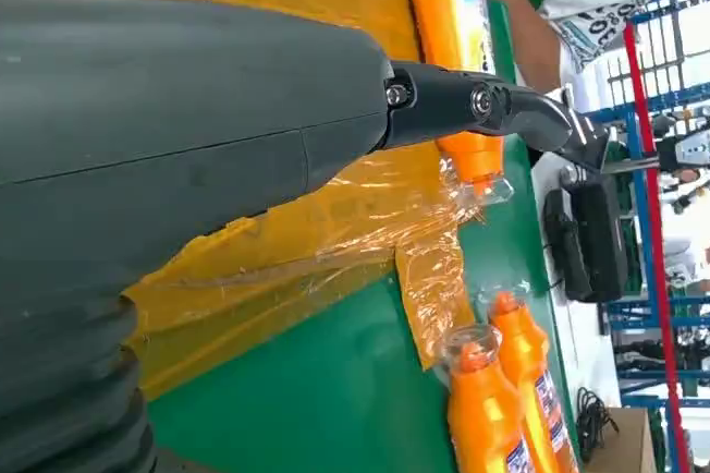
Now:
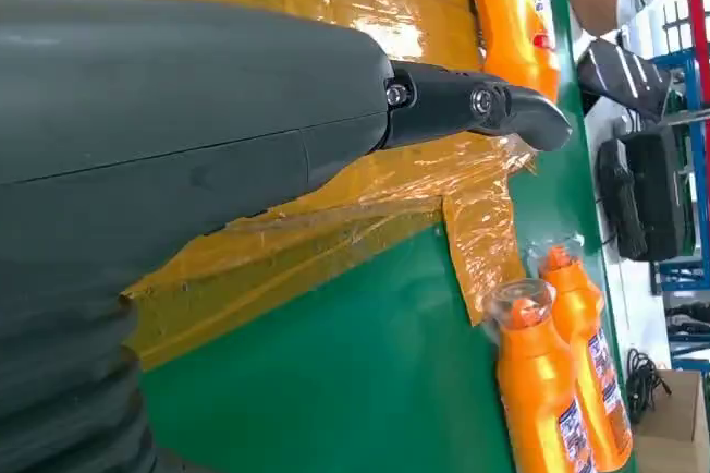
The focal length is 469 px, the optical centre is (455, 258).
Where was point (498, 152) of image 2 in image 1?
[448, 204]
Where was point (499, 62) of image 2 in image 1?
hidden
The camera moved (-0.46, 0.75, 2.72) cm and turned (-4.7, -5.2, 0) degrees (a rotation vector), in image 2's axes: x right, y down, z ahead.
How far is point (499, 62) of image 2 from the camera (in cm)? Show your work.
Match in image 1: hidden, so can't triangulate
Depth ≈ 41.7 cm
